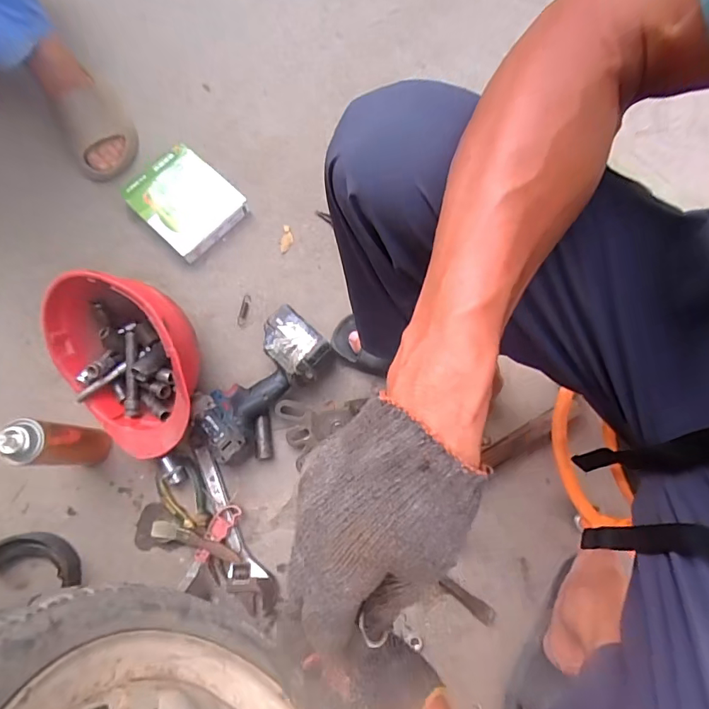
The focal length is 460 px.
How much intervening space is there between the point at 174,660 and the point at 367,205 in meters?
0.459

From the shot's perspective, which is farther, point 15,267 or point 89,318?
point 15,267

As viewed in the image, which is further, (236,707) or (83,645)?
(236,707)

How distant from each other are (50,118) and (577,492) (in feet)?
3.438

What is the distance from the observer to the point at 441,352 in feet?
0.810

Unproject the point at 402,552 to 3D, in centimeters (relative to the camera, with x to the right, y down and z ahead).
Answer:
(2.3, 9.4, 22.1)

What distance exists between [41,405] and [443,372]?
769 millimetres

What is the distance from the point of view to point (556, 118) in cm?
25.8

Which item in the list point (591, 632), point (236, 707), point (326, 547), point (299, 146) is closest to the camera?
point (326, 547)

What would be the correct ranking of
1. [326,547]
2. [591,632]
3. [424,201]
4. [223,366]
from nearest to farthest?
1. [326,547]
2. [424,201]
3. [591,632]
4. [223,366]

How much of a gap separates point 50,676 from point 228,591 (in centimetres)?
37.6

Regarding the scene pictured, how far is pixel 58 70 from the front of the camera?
0.774m

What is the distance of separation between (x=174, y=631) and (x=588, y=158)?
0.535 m

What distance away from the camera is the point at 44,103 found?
789mm

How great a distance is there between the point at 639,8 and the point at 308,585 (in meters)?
0.352

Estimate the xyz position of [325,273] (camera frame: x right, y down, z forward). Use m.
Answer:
(-0.052, -0.144, 0.824)

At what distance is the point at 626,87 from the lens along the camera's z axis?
0.901 ft

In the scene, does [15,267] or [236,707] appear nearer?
[236,707]

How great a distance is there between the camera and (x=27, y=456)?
0.575 metres

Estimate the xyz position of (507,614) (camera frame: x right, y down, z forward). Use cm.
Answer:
(22.7, 38.6, 68.8)

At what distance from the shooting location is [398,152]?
0.327 m

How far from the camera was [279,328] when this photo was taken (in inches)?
28.26

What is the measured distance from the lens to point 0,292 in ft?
2.675
